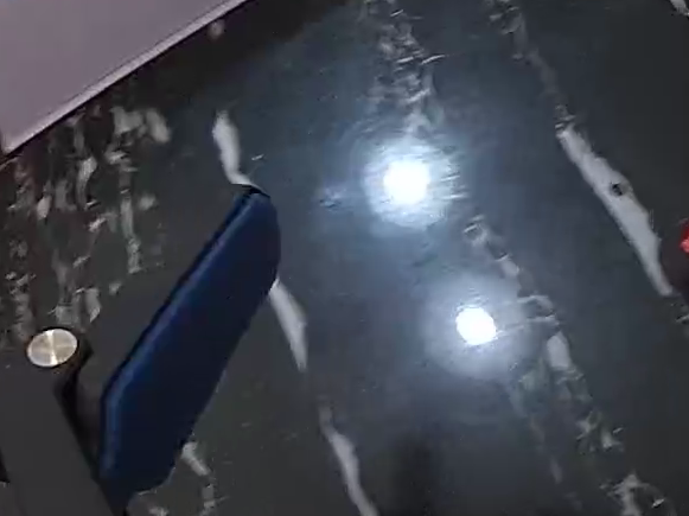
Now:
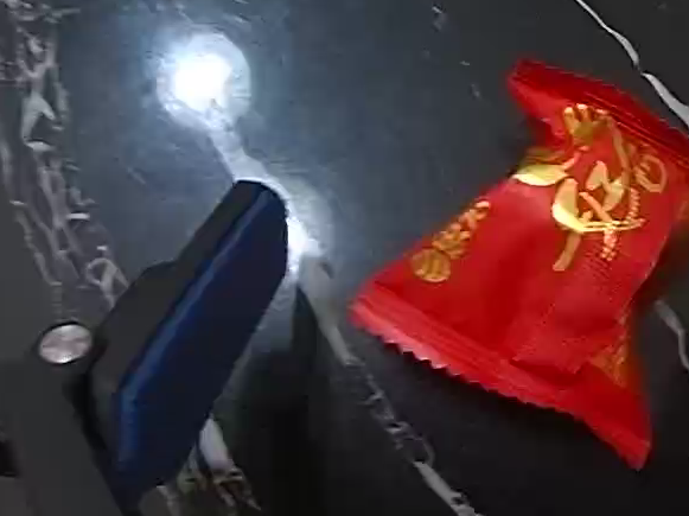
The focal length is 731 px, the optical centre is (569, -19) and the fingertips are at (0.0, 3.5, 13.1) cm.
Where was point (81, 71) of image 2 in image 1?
[454, 98]
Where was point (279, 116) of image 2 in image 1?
[618, 129]
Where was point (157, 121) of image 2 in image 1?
[523, 133]
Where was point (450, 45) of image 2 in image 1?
out of view
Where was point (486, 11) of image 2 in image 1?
out of view
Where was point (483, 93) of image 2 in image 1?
out of view
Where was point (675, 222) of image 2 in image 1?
out of view
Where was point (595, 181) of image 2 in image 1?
out of view
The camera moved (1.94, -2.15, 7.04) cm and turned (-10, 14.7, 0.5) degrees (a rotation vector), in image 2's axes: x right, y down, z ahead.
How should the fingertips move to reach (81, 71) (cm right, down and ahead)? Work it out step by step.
In image 1: (454, 98)
Lens distortion: too large to triangulate
Depth by eye ≈ 13.6 cm
Right of the camera ≈ -10.9 cm
Down from the camera ≈ 2.0 cm
Offset = (right, down, depth) − fingertips = (-10.9, 2.0, 13.6) − (0.0, 3.5, 13.1) = (-10.9, -1.5, 0.5) cm
Between the fingers? no
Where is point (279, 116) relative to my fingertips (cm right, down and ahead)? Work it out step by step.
In image 1: (618, 129)
Lens distortion: too large to triangulate
Depth by eye ≈ 14.1 cm
Right of the camera ≈ -6.0 cm
Down from the camera ≈ 2.8 cm
Offset = (right, down, depth) − fingertips = (-6.0, 2.8, 14.1) − (0.0, 3.5, 13.1) = (-6.0, -0.7, 1.0) cm
Between the fingers? no
